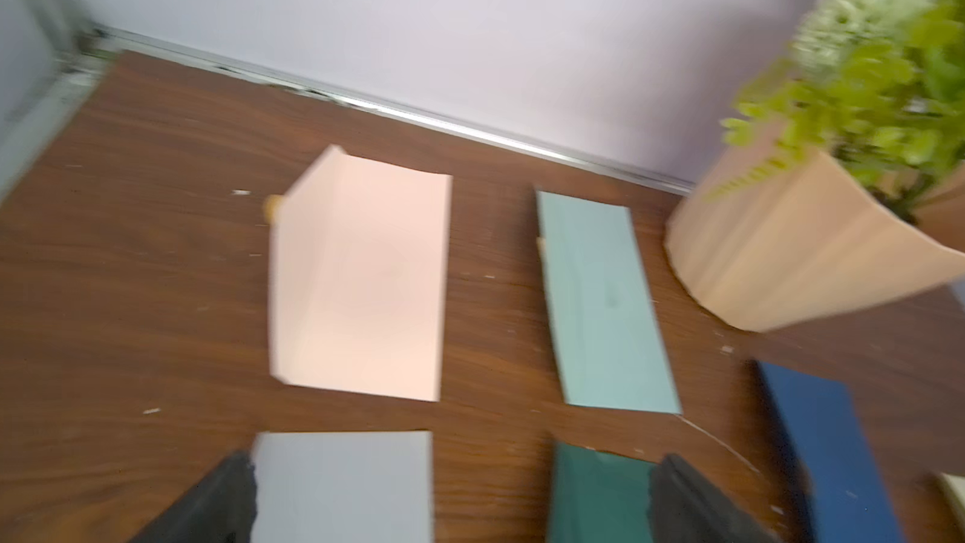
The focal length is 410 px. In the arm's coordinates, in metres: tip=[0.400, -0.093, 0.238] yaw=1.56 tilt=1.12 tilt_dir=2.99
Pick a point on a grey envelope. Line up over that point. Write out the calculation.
Grey envelope: pixel (342, 496)
Going straight down, the gripper lands at: (352, 516)
Offset right in the picture ≈ -0.008 m
Offset up in the picture ≈ 0.010 m
Picture right, in the arm's axes = (cos(yaw), sin(yaw)) = (cos(1.56), sin(1.56)) = (0.011, 1.000)
Picture up, in the arm's axes = (-sin(yaw), cos(yaw)) = (-1.000, 0.011)
Move = offset right * picture right + offset up * picture up = -0.008 * (0.011, 1.000) + 0.010 * (-1.000, 0.011) = (-0.010, -0.008) m
New position = tip + move = (0.400, -0.093) + (-0.010, -0.008) = (0.390, -0.101) m
Distance to move = sqrt((-0.010)^2 + (-0.008)^2) = 0.013 m
Lined up before moving (within 0.02 m)? 0.013 < 0.02, so yes
